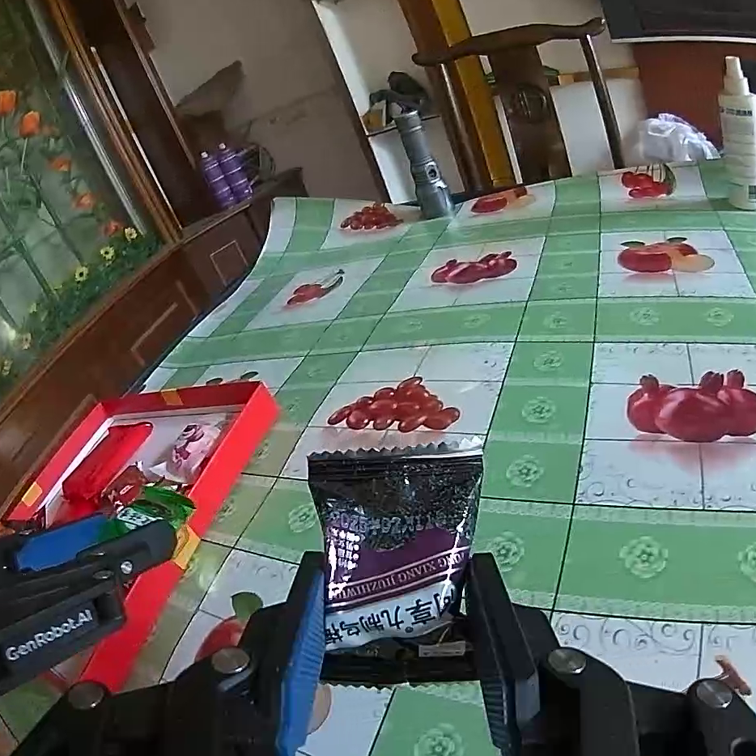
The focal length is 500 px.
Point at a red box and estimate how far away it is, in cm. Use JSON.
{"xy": [252, 409], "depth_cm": 35.4}
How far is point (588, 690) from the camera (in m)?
0.068
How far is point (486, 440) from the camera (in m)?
0.293
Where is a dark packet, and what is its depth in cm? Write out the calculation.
Position in the image: (397, 511)
Endpoints: (393, 448), (410, 638)
Size in the image = √((410 - 393)² + (638 - 448)²) = 191 px
Actual size ≈ 4.5 cm
Distance = focal length × actual size / size in the image = 500 × 4.5 / 191 = 11.8 cm
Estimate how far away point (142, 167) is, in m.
1.225
